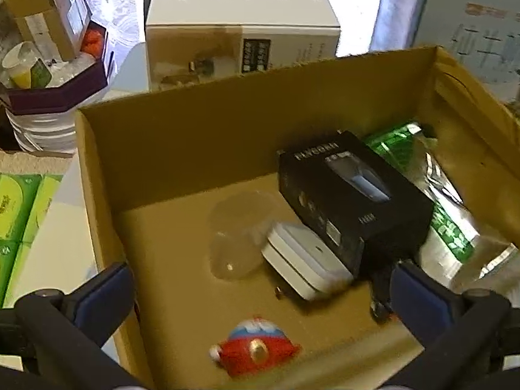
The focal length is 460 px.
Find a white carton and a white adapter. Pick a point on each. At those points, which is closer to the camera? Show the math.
White carton: at (239, 41), depth ≈ 39.4 cm
White adapter: at (306, 265), depth ≈ 32.0 cm
Comparison: 32.0 < 39.4
Closer to the camera: white adapter
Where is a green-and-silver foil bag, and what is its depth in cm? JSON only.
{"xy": [446, 211], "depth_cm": 37.6}
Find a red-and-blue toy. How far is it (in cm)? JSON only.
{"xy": [254, 353], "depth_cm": 26.3}
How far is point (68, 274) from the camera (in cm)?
35.2
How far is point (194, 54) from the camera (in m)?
0.40
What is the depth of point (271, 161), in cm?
42.7
